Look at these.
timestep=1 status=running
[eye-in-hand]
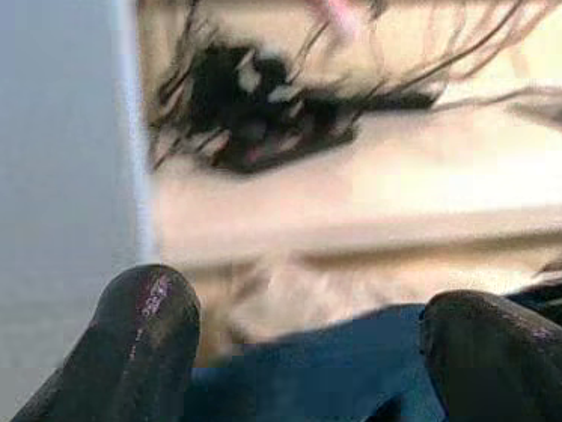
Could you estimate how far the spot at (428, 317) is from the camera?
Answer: I'd say 4.2 in.
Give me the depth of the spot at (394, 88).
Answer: 38.3 in.
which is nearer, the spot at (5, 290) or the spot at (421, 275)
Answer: Looks like the spot at (5, 290).
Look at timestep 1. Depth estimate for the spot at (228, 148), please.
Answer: 30.3 in, roughly.
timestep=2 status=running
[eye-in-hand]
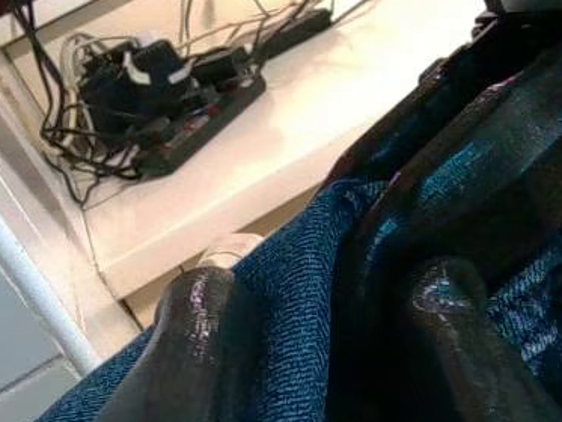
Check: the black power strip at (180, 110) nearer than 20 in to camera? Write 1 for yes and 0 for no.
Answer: 0
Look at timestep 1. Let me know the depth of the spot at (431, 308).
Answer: Close to 4.1 in.
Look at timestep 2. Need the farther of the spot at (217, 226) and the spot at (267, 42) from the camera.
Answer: The spot at (267, 42), by depth.
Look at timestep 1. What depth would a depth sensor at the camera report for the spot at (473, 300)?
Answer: Around 3.7 in.
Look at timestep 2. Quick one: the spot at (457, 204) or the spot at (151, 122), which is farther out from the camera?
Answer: That's the spot at (151, 122).
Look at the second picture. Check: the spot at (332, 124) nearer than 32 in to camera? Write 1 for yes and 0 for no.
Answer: 1
